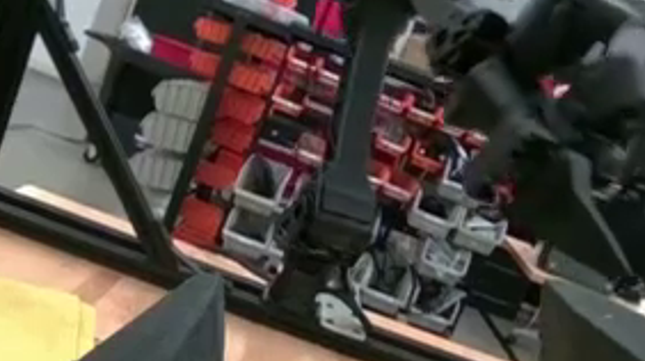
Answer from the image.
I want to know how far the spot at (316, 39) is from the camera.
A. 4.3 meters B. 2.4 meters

B. 2.4 meters

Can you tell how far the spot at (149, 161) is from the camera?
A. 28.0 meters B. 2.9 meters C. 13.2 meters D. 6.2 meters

B. 2.9 meters

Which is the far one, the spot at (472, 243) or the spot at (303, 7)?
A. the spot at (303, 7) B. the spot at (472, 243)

A. the spot at (303, 7)

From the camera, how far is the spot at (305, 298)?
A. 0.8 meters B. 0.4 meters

A. 0.8 meters

